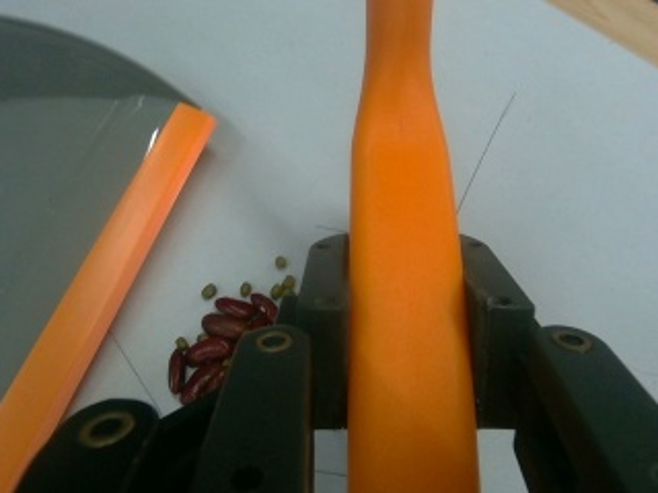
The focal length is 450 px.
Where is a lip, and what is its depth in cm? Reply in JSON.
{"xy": [95, 298], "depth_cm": 15.6}
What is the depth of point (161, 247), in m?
0.178
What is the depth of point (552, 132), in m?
0.221
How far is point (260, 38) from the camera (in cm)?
24.3
